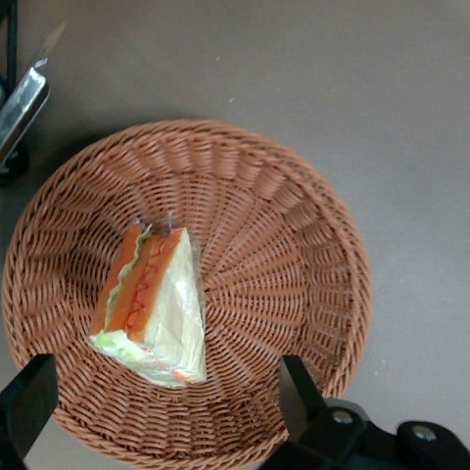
In gripper coordinates, the offset from the fingertips to the round reddish-brown wicker basket @ (296, 245) is 9.8 cm right, 1.9 cm up and 17.6 cm forward.
The distance separating the wrapped triangular sandwich @ (150, 307) from the fingertips is 7.4 cm.
